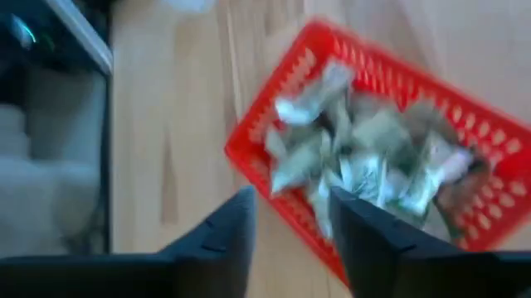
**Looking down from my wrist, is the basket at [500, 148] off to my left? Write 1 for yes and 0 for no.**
0

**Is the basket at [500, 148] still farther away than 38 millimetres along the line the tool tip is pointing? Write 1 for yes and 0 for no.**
0

